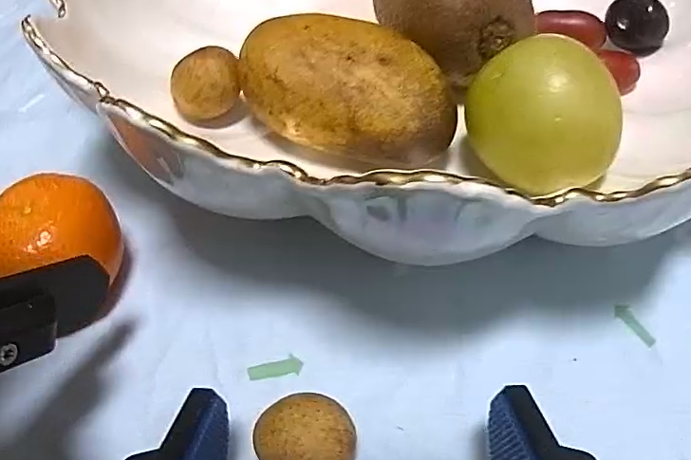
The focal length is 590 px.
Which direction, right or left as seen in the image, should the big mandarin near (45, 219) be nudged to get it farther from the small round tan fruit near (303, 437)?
Left.
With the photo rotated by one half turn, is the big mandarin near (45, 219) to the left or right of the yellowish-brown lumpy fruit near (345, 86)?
Right.
